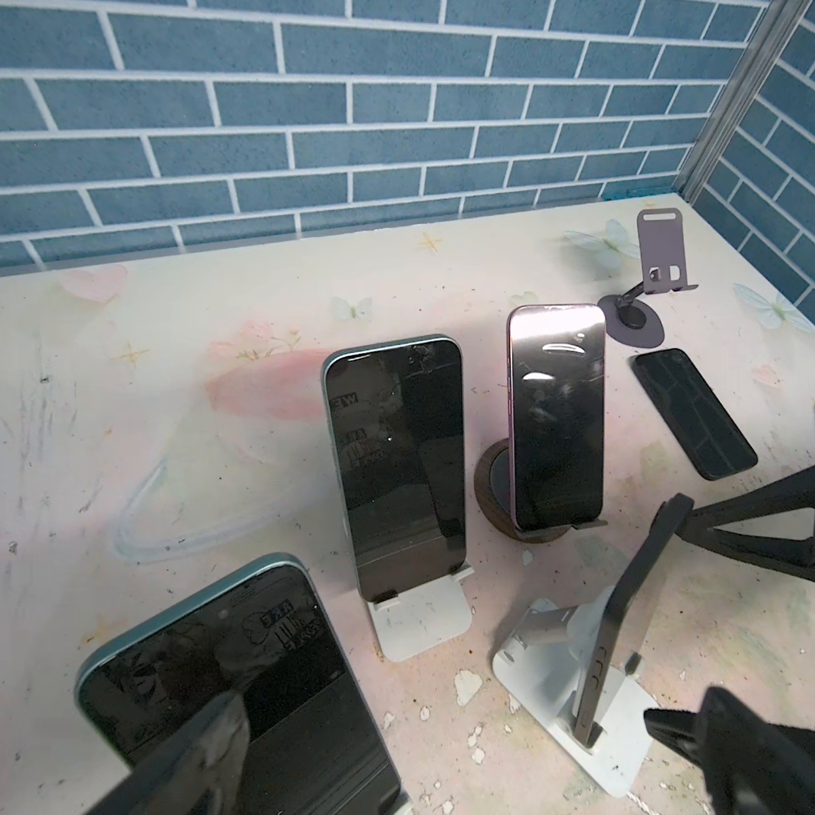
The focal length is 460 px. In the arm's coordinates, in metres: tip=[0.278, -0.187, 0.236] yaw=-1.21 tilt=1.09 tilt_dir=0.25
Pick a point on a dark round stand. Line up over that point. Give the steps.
Dark round stand: pixel (493, 486)
Going straight down, the gripper lands at: (392, 751)
Error right in the image ≈ 0.064 m
Error up in the image ≈ 0.169 m
Image right, in the arm's axes = (cos(yaw), sin(yaw)) = (cos(-1.21), sin(-1.21)) = (0.353, -0.936)
Image up, in the arm's axes = (-sin(yaw), cos(yaw)) = (0.936, 0.353)
Move = error right * image right + error up * image up = 0.064 * (0.353, -0.936) + 0.169 * (0.936, 0.353) = (0.181, 0.000) m
New position = tip + move = (0.278, -0.187) + (0.181, 0.000) = (0.459, -0.187) m
Length of the move = sqrt(0.181^2 + 0.000^2) = 0.181 m
Lined up before the move (within 0.02 m)? 0.181 >= 0.02, so no
